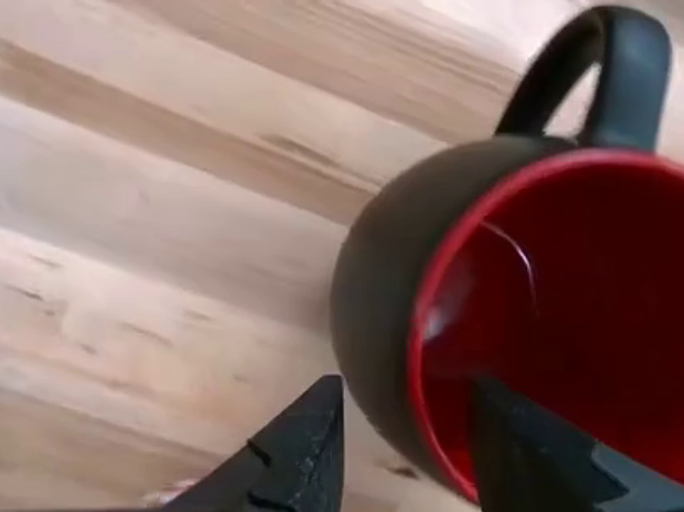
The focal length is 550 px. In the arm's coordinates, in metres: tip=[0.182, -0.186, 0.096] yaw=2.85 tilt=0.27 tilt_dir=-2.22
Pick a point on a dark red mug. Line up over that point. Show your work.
Dark red mug: pixel (556, 266)
Going straight down, the gripper lands at: (411, 398)
Offset right in the image ~ 0.061 m
Offset up in the image ~ 0.023 m
Image right, in the arm's axes = (cos(yaw), sin(yaw)) = (cos(2.85), sin(2.85)) = (-0.958, 0.287)
Image up, in the arm's axes = (-sin(yaw), cos(yaw)) = (-0.287, -0.958)
Move = offset right * image right + offset up * image up = 0.061 * (-0.958, 0.287) + 0.023 * (-0.287, -0.958) = (-0.065, -0.005) m
New position = tip + move = (0.182, -0.186) + (-0.065, -0.005) = (0.117, -0.191) m
Length of the move = sqrt((-0.065)**2 + (-0.005)**2) = 0.065 m
Lined up already (within 0.02 m)? 0.065 >= 0.02, so no
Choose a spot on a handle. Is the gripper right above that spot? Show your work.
Handle: pixel (612, 36)
Going straight down, the gripper lands at: (411, 398)
Offset right in the image ~ 0.050 m
Offset up in the image ~ 0.079 m
Image right, in the arm's axes = (cos(yaw), sin(yaw)) = (cos(2.85), sin(2.85)) = (-0.958, 0.287)
Image up, in the arm's axes = (-sin(yaw), cos(yaw)) = (-0.287, -0.958)
Move = offset right * image right + offset up * image up = 0.050 * (-0.958, 0.287) + 0.079 * (-0.287, -0.958) = (-0.071, -0.061) m
New position = tip + move = (0.182, -0.186) + (-0.071, -0.061) = (0.111, -0.247) m
Length of the move = sqrt((-0.071)**2 + (-0.061)**2) = 0.094 m
Lined up (within 0.02 m)? 0.094 >= 0.02, so no
